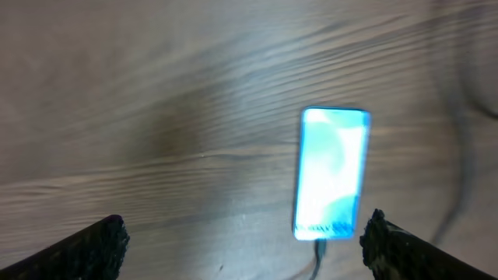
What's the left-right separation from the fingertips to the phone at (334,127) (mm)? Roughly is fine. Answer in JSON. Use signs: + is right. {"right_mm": 96}
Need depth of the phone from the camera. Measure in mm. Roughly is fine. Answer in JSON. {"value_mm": 284}
